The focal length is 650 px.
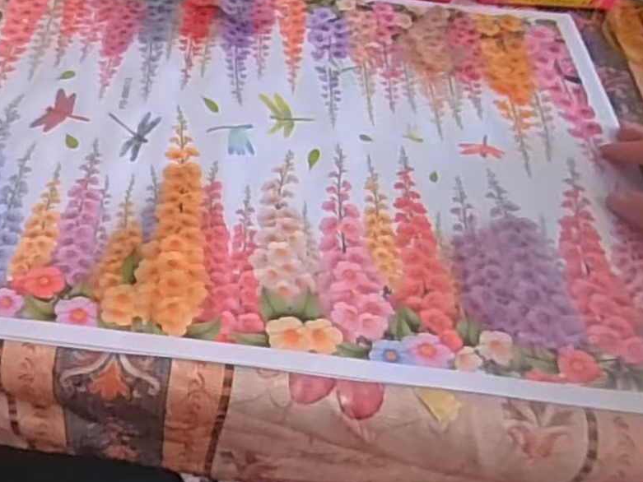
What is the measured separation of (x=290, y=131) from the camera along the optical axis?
45.2 cm

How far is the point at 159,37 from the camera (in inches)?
18.90

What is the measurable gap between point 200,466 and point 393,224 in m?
0.200

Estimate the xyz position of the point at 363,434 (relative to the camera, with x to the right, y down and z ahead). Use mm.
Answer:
(18, 101, 367)

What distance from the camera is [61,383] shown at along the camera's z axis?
0.333 metres

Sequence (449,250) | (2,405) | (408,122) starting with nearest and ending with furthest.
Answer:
1. (2,405)
2. (449,250)
3. (408,122)

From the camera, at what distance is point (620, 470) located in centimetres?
38.2

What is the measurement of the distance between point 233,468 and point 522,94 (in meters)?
0.340

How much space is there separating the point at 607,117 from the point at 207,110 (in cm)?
29.5

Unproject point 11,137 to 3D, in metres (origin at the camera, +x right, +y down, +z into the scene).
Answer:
(-0.204, -0.067, 0.394)

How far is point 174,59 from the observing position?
1.538 feet

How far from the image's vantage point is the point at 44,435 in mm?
385

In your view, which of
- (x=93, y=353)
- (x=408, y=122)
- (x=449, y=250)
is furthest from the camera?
(x=408, y=122)

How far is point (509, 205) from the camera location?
45.7cm

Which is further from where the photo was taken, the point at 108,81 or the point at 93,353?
the point at 108,81

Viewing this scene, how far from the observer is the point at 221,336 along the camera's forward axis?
352 millimetres

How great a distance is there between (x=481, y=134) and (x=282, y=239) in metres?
0.179

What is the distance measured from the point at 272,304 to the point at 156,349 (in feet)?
0.231

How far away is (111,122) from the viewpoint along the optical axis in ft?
1.377

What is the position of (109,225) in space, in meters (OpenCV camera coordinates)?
(-0.127, -0.009, 0.376)

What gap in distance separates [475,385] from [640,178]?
213 mm

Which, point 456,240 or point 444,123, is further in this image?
point 444,123

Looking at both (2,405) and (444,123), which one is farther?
(444,123)
